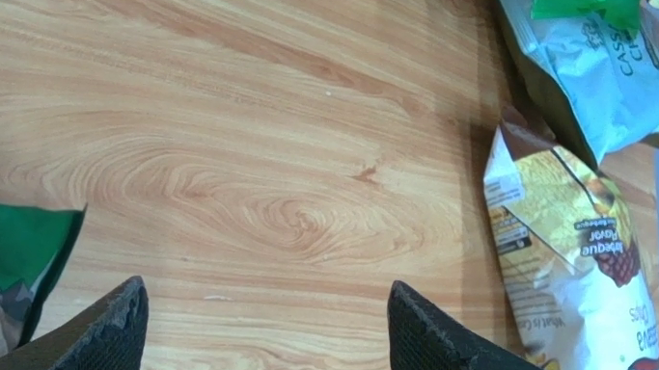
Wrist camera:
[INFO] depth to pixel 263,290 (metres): 0.349
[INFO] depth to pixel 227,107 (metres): 0.348
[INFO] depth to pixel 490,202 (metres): 0.488
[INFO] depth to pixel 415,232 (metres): 0.451
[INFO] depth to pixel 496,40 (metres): 0.564
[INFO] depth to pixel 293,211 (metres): 0.373
